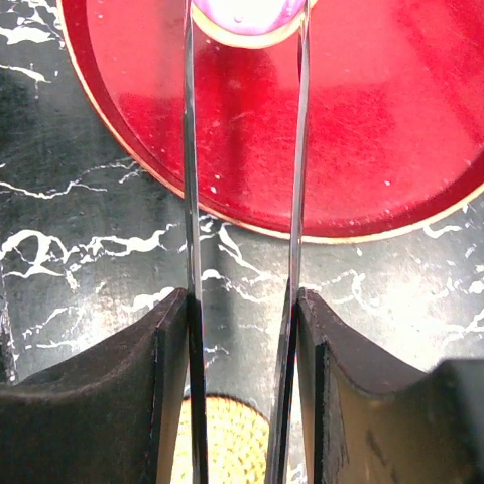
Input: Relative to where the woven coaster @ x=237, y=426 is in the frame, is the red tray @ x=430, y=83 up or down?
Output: Up
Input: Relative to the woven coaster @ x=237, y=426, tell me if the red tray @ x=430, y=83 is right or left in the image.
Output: Right
